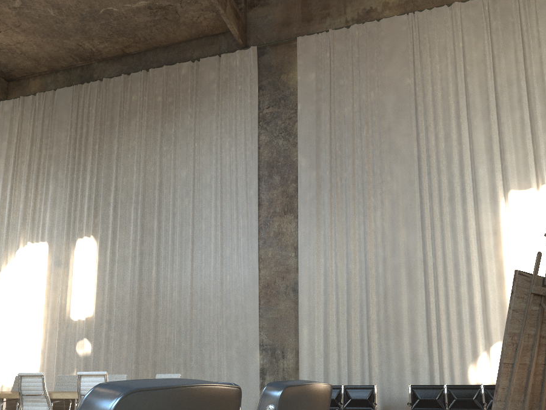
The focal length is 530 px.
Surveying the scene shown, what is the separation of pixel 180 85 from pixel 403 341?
8140 millimetres

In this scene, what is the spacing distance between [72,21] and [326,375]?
10.2 m

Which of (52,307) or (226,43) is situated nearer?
(52,307)

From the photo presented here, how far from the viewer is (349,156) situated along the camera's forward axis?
11.6 m

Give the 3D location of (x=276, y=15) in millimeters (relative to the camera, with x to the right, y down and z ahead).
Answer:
(85, -4480, 13510)

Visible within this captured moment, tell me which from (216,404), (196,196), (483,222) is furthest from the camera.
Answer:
(196,196)

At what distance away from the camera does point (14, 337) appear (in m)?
13.0

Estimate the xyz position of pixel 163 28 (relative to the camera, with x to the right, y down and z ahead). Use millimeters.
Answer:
(-2671, -4248, 13663)

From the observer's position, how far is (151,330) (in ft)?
38.8

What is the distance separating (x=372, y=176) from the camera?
11336 mm

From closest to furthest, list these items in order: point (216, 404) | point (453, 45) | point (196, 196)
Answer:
1. point (216, 404)
2. point (453, 45)
3. point (196, 196)

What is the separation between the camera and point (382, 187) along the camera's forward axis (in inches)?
439

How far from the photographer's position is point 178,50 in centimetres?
1417

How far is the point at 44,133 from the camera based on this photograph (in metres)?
14.6

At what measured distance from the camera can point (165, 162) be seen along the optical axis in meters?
13.0

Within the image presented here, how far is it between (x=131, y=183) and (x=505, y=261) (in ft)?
28.2

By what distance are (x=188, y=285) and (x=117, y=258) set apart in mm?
2020

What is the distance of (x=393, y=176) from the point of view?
36.6ft

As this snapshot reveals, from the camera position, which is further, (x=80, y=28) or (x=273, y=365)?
(x=80, y=28)

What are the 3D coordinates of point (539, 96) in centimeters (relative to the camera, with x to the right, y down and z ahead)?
(517, -207, 1078)

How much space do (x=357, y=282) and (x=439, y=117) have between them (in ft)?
12.3

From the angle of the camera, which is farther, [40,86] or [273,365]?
[40,86]

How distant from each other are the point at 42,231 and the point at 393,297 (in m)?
8.98
